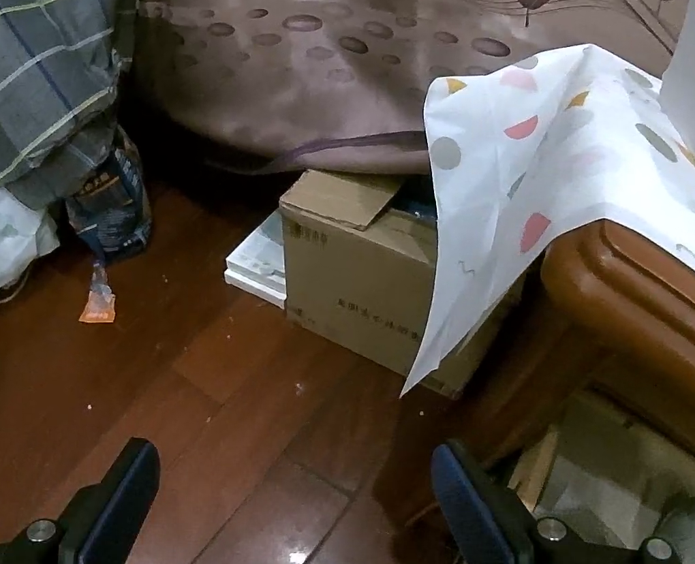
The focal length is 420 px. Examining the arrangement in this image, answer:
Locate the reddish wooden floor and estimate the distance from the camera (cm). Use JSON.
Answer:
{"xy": [175, 360], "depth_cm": 61.5}

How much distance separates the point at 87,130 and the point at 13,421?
0.496m

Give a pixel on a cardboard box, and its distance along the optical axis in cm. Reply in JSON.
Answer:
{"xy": [352, 272], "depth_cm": 52.6}

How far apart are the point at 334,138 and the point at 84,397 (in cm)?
55.2

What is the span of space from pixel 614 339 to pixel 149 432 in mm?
592

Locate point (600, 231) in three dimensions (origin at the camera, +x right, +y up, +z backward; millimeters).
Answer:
(86, 19, -124)

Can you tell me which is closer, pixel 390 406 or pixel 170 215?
pixel 390 406

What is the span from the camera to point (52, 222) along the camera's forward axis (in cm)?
68.2

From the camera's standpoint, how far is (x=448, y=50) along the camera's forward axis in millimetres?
438

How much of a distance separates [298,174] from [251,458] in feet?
1.402

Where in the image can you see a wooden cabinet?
(659, 306)

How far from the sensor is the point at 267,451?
534mm

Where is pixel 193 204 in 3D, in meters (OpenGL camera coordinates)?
(-0.334, 0.179, -0.877)

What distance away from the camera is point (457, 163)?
0.393m

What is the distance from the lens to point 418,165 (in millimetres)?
527

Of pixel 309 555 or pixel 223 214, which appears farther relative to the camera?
pixel 223 214

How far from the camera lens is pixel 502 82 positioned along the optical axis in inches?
14.60

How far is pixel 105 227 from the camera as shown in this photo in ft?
2.261

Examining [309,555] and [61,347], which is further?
[61,347]

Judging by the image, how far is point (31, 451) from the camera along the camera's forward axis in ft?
1.565
